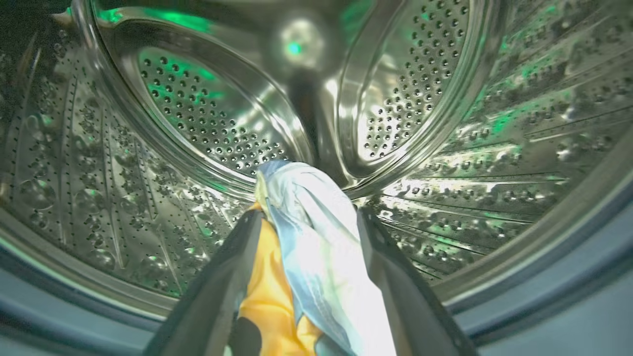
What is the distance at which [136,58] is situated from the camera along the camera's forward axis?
0.886 ft

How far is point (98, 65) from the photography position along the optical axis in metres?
0.257

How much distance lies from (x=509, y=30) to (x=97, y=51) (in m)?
0.452

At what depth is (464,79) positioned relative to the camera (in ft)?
1.008

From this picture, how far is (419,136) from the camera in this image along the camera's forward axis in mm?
350

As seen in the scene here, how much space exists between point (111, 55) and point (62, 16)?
0.053 meters

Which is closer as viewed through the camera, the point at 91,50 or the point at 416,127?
the point at 91,50

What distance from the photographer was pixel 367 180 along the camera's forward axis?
37.1 cm

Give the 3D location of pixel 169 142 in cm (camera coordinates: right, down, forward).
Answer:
(-19.0, -3.8, 31.7)

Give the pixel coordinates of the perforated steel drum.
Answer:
[198,113]

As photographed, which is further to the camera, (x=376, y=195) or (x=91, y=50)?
(x=376, y=195)

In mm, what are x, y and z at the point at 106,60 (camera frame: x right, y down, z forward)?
(-230, -124, 259)

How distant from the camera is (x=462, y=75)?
307 mm

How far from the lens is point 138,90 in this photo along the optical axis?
286 millimetres

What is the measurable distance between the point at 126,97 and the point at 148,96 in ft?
0.077

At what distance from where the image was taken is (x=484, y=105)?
0.955 feet

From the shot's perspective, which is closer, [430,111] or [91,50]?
[91,50]

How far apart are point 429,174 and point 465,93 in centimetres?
11.4
